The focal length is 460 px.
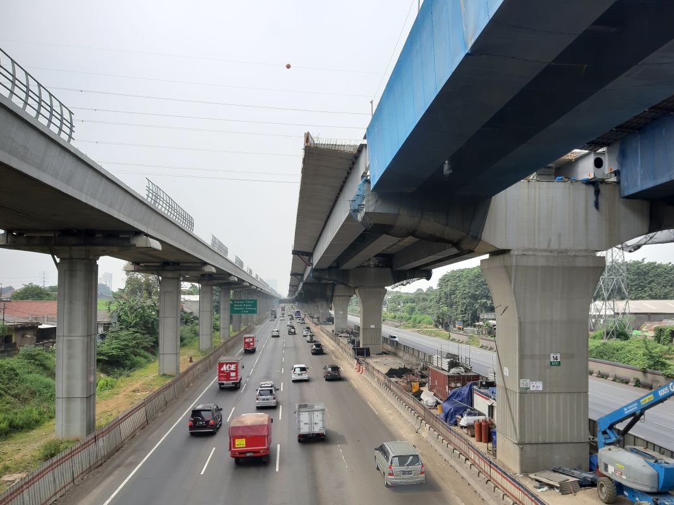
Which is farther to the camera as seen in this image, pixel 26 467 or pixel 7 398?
pixel 7 398

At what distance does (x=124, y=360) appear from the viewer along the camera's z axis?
169 feet

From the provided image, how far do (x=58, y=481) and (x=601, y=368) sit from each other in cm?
4646

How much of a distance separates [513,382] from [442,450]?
454 cm

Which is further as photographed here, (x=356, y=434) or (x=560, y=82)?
(x=356, y=434)

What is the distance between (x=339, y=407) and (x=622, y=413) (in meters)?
17.3

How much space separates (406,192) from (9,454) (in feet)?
69.4

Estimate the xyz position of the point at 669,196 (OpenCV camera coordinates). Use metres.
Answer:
(12.49, -2.12, 17.27)

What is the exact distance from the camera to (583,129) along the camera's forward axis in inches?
455

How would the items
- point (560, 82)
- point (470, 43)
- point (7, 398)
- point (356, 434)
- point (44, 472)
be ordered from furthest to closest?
point (7, 398) > point (356, 434) > point (44, 472) > point (560, 82) > point (470, 43)

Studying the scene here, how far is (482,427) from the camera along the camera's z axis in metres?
21.5

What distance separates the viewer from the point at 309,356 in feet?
190

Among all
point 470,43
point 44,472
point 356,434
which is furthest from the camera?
point 356,434

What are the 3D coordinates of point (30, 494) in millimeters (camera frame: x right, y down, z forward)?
(-9266, 7312, 13951)

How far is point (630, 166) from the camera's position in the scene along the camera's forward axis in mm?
17277

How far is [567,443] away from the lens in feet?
58.9

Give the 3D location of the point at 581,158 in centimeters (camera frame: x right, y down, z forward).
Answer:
(1061, -407, 2000)

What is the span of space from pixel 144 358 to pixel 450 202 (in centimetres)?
4917

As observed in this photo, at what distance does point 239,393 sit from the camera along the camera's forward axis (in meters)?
35.0

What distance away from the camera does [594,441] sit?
19698 mm

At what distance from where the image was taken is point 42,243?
2280 centimetres

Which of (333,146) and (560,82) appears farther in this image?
(333,146)

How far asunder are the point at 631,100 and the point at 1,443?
95.5ft
